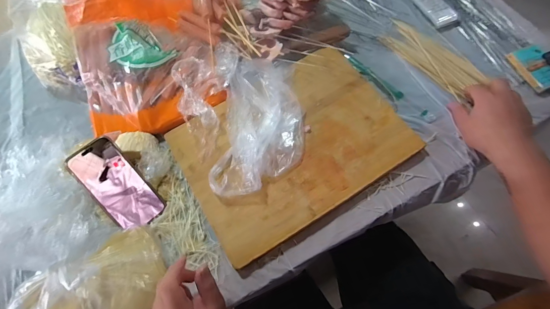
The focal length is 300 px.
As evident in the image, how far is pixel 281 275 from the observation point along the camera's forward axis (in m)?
0.471

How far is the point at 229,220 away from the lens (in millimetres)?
486

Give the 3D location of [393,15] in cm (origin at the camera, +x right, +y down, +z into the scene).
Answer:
(26.0, -30.6, 66.2)

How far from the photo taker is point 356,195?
49.5 cm

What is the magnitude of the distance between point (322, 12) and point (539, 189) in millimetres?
505

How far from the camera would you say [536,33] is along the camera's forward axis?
0.627 m

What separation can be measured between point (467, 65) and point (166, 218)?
0.631m

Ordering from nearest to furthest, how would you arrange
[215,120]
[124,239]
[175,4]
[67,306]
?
[67,306], [124,239], [215,120], [175,4]

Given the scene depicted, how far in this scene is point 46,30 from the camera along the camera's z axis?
565 millimetres

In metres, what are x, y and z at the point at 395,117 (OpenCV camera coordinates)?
(0.212, -0.065, 0.531)

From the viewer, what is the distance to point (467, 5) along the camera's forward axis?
66.6cm

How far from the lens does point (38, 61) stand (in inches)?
23.45

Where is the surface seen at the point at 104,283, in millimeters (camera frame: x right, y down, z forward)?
(-247, 187, 437)

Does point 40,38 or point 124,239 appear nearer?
point 124,239

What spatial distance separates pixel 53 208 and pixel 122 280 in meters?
0.168

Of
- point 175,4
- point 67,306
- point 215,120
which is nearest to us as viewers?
point 67,306

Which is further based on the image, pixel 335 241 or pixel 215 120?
pixel 215 120

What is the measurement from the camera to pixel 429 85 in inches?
22.73

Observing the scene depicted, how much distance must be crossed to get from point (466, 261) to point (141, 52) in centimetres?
130.5

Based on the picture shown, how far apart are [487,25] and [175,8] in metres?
0.663

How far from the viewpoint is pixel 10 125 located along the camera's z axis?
0.624 meters

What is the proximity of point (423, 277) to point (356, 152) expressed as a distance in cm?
29.4

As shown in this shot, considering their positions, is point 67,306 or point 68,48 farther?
point 68,48
